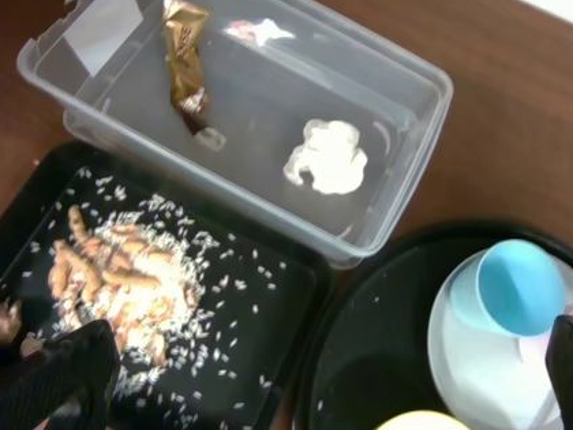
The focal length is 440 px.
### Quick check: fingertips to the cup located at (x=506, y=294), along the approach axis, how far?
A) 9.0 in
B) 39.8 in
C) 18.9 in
A

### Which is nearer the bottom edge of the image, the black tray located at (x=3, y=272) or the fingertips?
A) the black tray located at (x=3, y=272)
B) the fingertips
B

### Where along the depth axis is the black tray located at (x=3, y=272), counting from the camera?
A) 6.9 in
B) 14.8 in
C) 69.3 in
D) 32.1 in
B

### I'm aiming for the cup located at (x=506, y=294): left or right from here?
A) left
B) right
B

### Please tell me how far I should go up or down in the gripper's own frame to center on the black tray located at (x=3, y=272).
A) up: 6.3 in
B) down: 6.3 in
B

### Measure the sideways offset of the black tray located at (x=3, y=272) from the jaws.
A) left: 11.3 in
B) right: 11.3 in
A

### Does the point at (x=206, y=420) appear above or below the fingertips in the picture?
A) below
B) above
A

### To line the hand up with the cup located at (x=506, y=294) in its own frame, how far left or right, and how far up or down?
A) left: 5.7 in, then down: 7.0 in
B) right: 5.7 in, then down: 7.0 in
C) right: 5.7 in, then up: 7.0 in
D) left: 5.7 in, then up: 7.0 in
B

